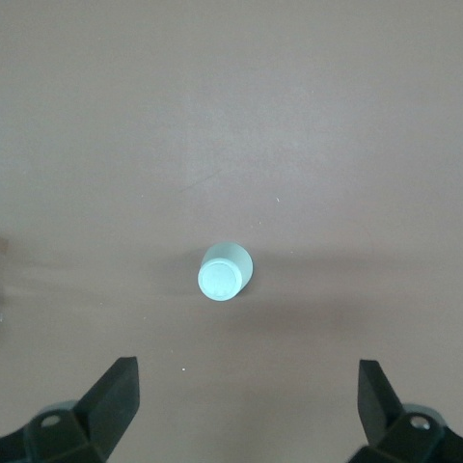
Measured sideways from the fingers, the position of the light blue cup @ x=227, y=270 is 5.0 cm to the left.
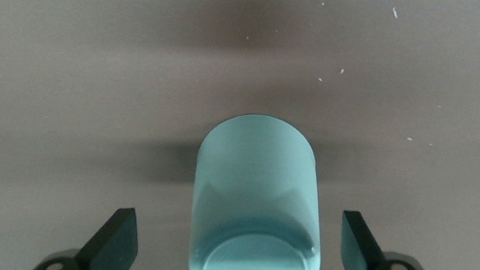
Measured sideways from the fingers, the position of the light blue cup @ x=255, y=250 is 0.6 cm to the right.
